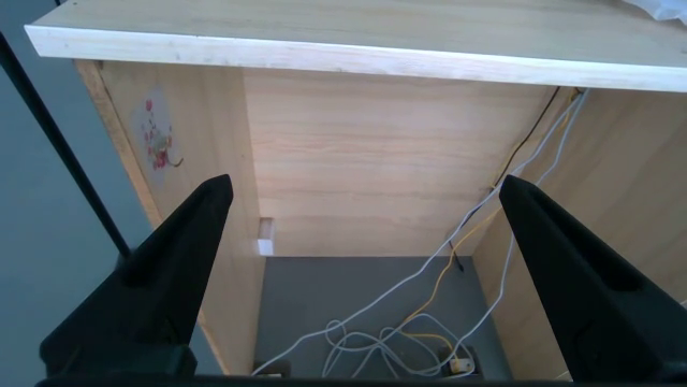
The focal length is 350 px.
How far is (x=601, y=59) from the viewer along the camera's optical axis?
0.214 metres

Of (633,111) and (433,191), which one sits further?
(433,191)

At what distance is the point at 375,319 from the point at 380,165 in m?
0.498

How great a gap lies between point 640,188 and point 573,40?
0.606 metres

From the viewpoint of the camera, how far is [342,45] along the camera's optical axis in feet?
0.624

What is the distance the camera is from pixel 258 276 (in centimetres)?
107.0

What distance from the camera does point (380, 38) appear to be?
207 mm

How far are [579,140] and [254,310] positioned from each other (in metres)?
0.935

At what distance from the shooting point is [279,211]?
1070 mm

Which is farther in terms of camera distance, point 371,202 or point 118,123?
point 371,202

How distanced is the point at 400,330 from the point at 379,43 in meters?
1.062

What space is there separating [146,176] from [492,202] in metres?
1.028

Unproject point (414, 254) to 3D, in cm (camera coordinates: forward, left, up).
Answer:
(129.3, -24.9, -19.0)

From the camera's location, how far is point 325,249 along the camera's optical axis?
123.1 cm

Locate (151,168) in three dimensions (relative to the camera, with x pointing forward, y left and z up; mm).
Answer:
(296, 157, 26)

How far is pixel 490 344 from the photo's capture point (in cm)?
113.9

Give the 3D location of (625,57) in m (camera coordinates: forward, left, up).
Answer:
(0.223, -0.171, 0.087)

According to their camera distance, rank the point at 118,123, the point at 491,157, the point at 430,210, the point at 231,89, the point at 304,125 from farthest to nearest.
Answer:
the point at 430,210 > the point at 491,157 > the point at 304,125 > the point at 231,89 > the point at 118,123

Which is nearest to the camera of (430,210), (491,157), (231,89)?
(231,89)

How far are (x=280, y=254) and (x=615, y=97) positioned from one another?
3.236 feet

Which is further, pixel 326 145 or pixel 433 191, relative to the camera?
pixel 433 191

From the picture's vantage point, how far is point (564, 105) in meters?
0.843

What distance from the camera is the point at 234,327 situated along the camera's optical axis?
0.770 metres
